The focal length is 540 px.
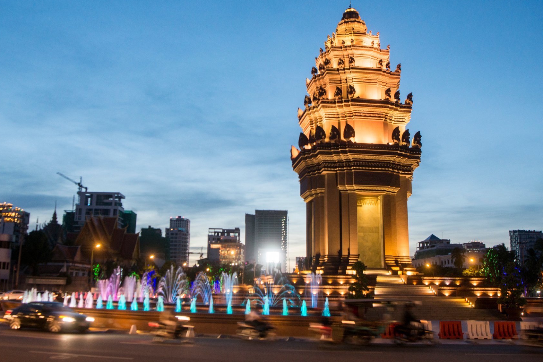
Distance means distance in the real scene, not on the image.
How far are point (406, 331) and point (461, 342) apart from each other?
141 inches

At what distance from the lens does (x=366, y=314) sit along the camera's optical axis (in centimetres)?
2671

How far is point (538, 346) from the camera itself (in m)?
17.5

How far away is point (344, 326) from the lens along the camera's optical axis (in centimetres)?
1731

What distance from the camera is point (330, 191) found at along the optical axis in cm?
3911

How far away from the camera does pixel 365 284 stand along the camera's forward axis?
103 feet

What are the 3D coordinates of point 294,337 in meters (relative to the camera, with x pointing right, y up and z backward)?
(0.87, -6.04, -20.75)

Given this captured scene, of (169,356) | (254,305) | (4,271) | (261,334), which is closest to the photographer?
(169,356)

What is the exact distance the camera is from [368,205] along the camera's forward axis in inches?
1607

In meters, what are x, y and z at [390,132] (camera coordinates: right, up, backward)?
(9.05, 3.73, -41.11)

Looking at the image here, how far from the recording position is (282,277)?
125 feet

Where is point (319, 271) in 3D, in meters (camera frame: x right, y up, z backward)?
(3.32, -6.31, -37.36)

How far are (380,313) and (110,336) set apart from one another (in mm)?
14580

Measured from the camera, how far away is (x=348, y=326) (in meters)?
17.3

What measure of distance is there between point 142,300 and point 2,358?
113ft

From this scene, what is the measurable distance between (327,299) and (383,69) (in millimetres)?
19785

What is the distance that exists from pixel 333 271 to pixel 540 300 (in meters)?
13.6

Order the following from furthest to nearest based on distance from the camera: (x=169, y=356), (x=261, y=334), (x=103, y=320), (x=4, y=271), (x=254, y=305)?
(x=4, y=271) → (x=254, y=305) → (x=103, y=320) → (x=261, y=334) → (x=169, y=356)

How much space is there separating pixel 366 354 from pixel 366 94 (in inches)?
1154

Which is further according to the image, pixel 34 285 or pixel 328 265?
pixel 34 285

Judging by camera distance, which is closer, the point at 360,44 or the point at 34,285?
the point at 360,44

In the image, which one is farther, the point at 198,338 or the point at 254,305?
the point at 254,305

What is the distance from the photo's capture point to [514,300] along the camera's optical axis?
3024 cm
